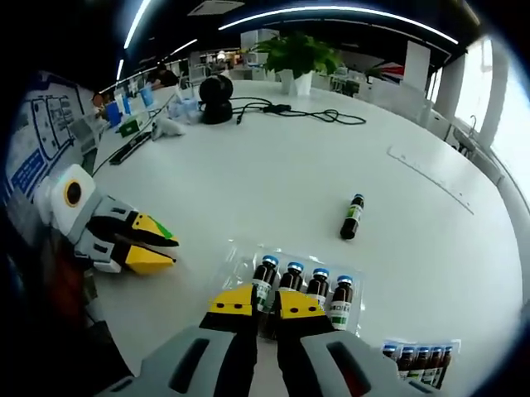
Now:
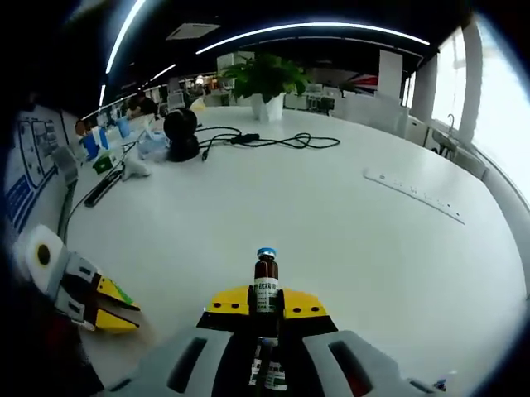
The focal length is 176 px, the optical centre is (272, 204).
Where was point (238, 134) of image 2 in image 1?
[270, 104]
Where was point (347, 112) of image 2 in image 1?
[372, 97]
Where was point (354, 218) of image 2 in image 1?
[378, 185]
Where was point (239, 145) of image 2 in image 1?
[272, 113]
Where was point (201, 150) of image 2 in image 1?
[234, 115]
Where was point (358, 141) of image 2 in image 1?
[382, 123]
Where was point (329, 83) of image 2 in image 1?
[354, 67]
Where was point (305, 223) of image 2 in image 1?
[336, 182]
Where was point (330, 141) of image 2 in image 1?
[357, 120]
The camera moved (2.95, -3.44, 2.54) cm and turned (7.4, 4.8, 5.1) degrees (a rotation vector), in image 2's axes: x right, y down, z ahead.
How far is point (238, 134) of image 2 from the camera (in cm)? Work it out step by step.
Match in image 1: (270, 104)
Lens distortion: too large to triangulate
Depth ≈ 55.7 cm
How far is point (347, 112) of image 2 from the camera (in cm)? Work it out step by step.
Match in image 1: (372, 97)
Lens distortion: too large to triangulate
Depth ≈ 103.7 cm
